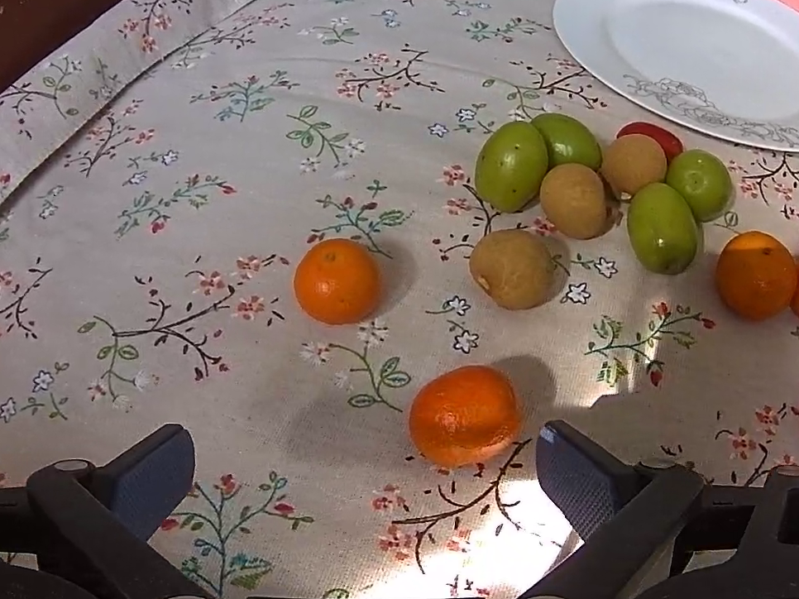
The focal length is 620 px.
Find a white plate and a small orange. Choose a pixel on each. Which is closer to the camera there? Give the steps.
White plate: pixel (709, 53), depth ~ 31.3 cm
Small orange: pixel (461, 414), depth ~ 16.5 cm
Compare the depths: 16.5 < 31.3
Closer: small orange
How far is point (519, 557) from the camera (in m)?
0.164
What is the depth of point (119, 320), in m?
0.223
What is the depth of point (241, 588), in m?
0.163
